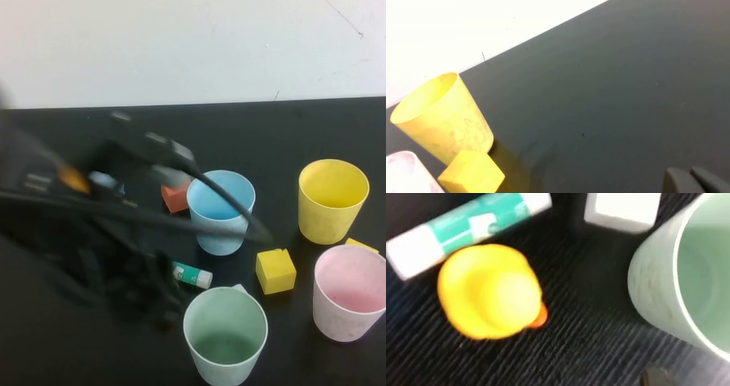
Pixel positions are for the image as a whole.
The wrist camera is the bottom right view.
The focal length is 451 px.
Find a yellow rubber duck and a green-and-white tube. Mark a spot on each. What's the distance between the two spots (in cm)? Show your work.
Yellow rubber duck: pixel (488, 292), depth ~ 20.4 cm
Green-and-white tube: pixel (470, 225), depth ~ 22.6 cm
Offset across the image ~ 3.6 cm
Depth offset = 22.6 - 20.4 = 2.2 cm
Straight-line distance = sqrt(offset across the image**2 + depth offset**2) = sqrt(3.6**2 + 2.2**2) = 4.2 cm
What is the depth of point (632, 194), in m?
0.23
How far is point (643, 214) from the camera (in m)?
0.23
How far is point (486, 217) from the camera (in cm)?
22.7
